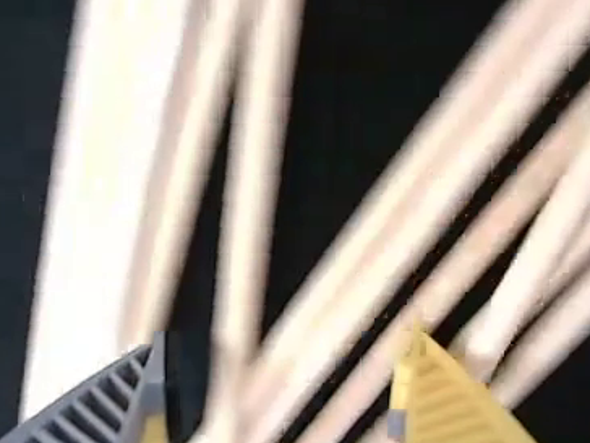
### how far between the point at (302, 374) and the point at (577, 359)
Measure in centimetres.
I'd say 4.6 cm.

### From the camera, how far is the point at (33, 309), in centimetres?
The camera is 12.6 cm from the point at (33, 309).

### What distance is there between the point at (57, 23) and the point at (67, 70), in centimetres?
Just about 0.7 cm.

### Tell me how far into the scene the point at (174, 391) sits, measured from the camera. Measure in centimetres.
Looks like 12.9 cm.

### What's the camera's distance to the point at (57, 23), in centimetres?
I'd estimate 11.6 cm.

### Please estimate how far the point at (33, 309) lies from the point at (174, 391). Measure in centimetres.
Roughly 2.9 cm.

